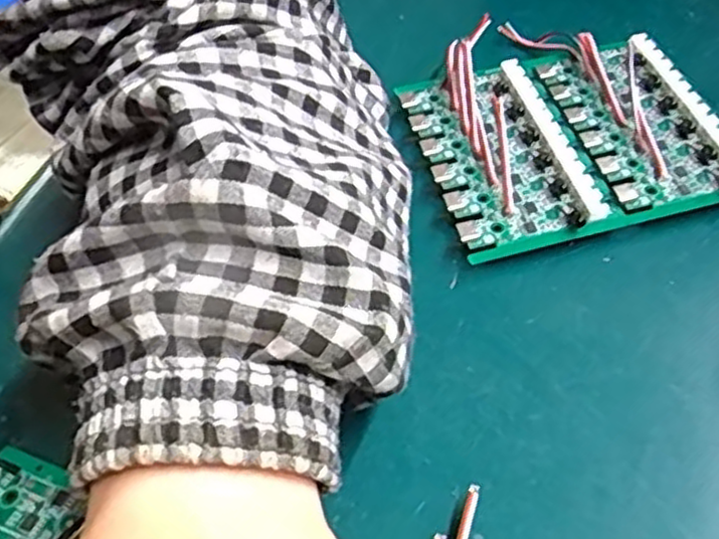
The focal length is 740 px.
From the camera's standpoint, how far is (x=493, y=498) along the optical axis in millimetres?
217

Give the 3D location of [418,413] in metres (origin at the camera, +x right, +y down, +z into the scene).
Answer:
(0.020, 0.047, 0.238)

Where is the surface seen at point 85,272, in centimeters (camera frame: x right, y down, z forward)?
(-7.2, 0.1, 20.6)

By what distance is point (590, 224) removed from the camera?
26.3 cm

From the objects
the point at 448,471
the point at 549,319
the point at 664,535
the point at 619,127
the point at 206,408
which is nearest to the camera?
the point at 206,408

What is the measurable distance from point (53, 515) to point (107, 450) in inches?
2.75

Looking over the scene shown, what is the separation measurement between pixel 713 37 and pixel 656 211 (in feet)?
0.389

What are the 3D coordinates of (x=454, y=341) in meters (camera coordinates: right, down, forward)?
(0.033, 0.025, 0.254)

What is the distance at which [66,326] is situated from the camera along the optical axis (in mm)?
189

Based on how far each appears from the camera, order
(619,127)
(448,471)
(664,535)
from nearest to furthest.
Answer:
1. (664,535)
2. (448,471)
3. (619,127)

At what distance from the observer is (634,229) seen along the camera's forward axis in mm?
273

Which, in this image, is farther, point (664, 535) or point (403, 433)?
point (403, 433)

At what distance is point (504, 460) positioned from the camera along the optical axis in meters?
0.224

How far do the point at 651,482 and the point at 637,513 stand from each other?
11 mm

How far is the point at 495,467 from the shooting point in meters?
0.223

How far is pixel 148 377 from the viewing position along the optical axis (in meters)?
0.179

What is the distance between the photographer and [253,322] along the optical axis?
0.178 meters

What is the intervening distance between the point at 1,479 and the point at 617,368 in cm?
19.7

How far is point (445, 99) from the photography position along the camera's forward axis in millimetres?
318

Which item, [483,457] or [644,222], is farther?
[644,222]

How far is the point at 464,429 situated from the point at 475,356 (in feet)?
0.090

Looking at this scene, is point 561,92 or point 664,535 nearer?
point 664,535

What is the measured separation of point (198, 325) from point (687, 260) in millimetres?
179
